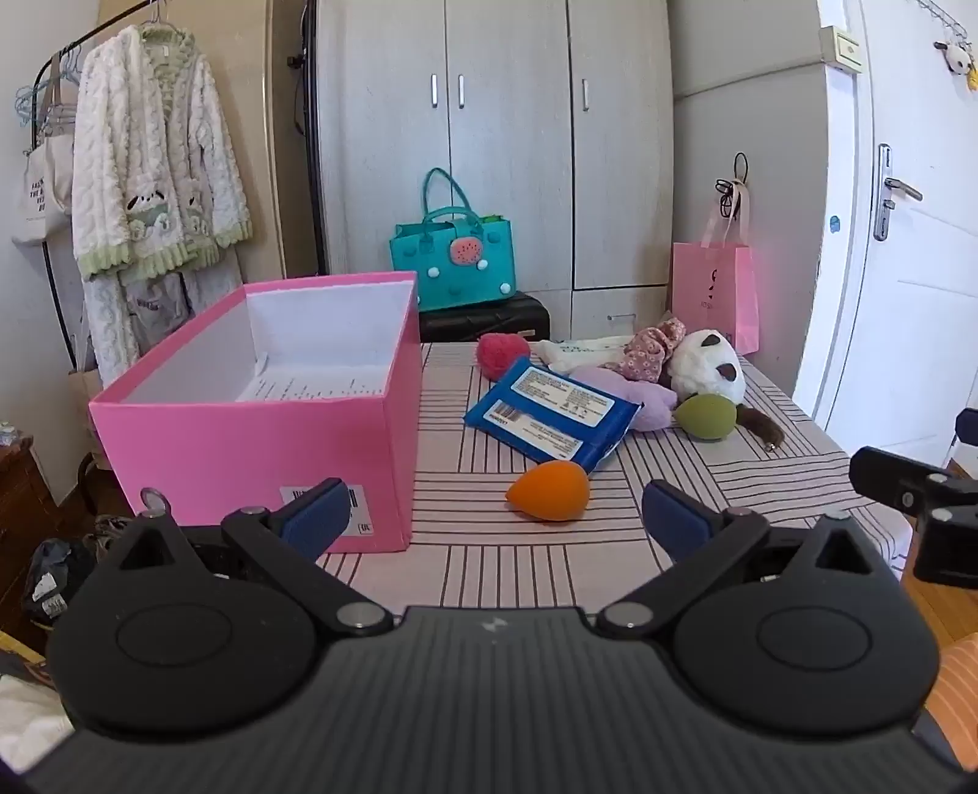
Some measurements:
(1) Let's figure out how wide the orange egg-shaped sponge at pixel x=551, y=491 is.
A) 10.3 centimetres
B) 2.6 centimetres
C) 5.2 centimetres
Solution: C
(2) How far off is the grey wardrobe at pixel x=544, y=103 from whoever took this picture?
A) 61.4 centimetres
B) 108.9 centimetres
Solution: B
